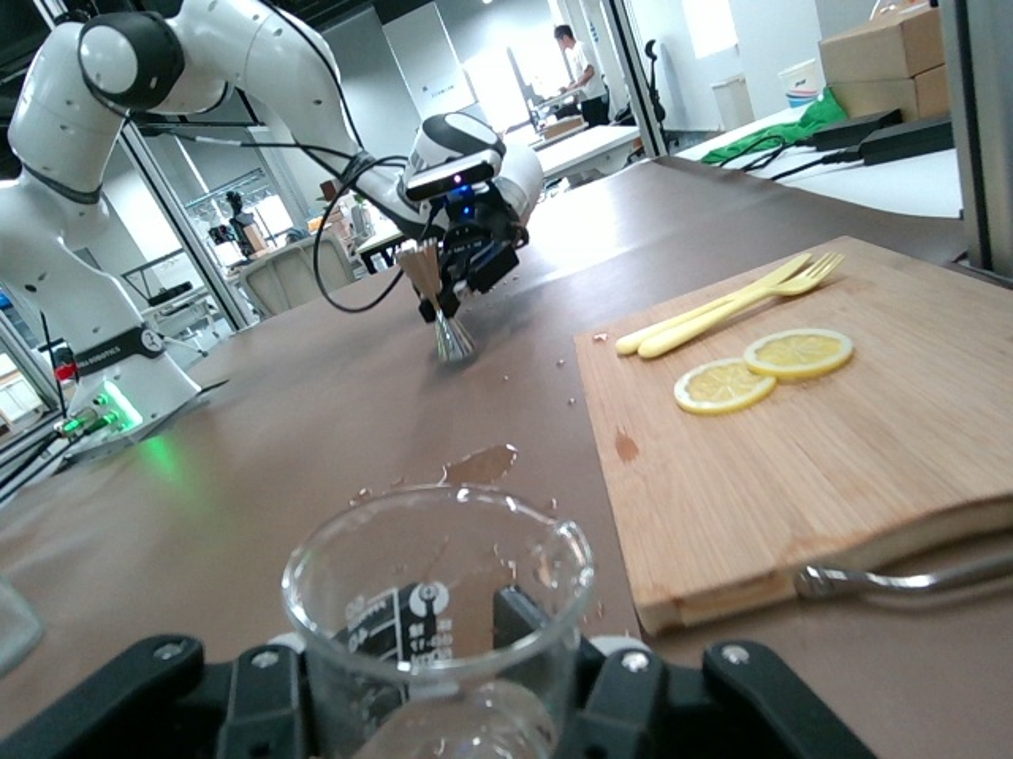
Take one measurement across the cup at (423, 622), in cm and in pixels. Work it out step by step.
True size: about 5.4 cm
Endpoints: (292, 622), (578, 622)
Apparent size = 578 - 292 = 286 px
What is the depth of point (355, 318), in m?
1.123
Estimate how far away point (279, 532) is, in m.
0.460
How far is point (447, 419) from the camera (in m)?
0.526
